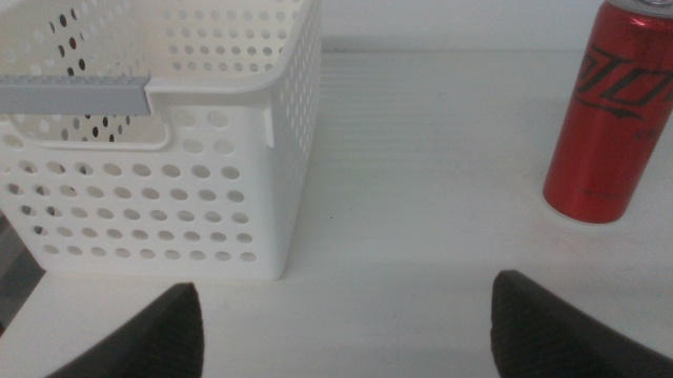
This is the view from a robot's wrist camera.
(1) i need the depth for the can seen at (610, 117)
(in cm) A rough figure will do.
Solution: 28 cm
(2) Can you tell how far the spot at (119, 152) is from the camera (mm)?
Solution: 235 mm
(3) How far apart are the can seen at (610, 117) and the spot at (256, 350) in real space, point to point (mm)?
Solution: 242 mm
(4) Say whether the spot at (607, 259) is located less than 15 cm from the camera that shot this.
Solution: No
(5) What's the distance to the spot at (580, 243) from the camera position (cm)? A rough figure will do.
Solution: 32 cm
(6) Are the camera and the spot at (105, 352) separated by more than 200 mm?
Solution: No
